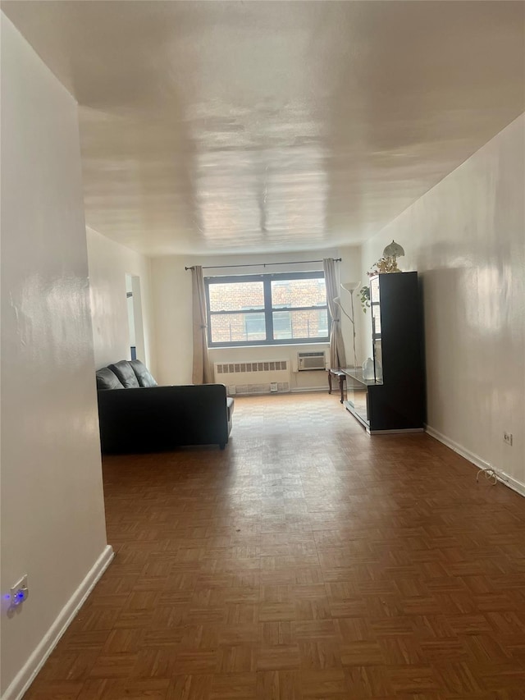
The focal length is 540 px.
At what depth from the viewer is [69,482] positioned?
7.68 ft

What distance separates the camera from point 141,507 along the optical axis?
3672 mm

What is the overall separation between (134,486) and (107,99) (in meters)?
2.76

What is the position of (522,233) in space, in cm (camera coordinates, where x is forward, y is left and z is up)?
(336, -164, 73)

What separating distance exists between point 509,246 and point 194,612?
294cm

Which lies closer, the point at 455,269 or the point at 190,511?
the point at 190,511

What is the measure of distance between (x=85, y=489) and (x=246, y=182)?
9.25ft

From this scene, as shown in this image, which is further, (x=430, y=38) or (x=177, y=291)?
(x=177, y=291)

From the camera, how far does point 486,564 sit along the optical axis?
2.62m

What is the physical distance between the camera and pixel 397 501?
3.55m

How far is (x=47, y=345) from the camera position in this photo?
216cm

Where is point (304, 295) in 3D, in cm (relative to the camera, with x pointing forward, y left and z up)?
(930, -73, 95)

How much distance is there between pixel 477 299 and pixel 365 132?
5.22 feet

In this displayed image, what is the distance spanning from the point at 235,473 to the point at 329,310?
5.12m

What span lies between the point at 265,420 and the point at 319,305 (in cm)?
323

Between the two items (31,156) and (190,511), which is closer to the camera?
(31,156)

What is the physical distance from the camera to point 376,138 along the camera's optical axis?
352 centimetres

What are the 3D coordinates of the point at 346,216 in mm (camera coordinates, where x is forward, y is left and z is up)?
(6188, -972, 1546)

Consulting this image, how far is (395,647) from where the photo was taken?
2.01 meters

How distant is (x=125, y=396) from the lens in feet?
16.6

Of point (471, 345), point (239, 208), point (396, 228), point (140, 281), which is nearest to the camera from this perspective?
point (471, 345)

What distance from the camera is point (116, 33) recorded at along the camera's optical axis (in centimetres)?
209

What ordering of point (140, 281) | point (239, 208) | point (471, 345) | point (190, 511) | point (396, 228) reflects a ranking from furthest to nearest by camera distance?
point (140, 281) → point (396, 228) → point (239, 208) → point (471, 345) → point (190, 511)
